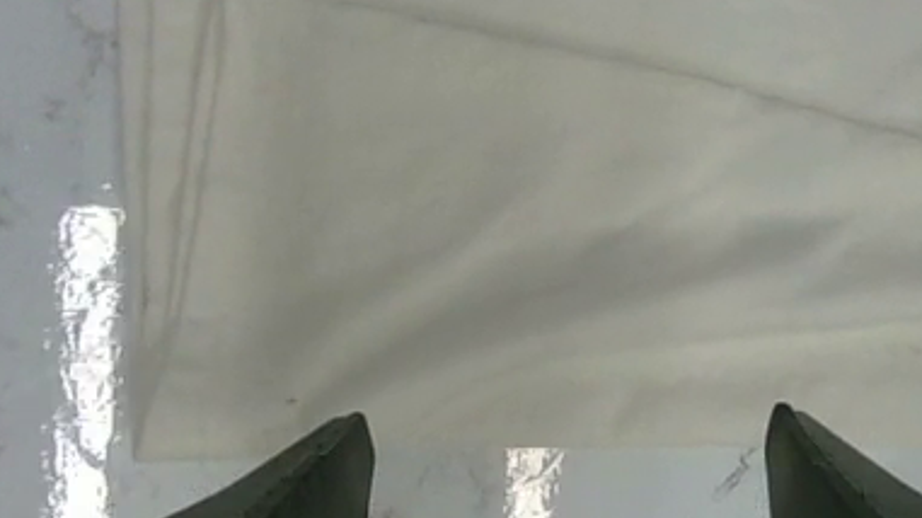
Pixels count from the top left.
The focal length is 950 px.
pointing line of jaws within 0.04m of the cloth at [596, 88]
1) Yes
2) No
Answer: 2)
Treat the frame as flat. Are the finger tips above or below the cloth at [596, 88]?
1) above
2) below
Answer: 2)
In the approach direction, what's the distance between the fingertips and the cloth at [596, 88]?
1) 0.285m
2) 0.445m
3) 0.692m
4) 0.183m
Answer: 4)
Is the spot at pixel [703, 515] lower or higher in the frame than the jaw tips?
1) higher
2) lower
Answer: 2)
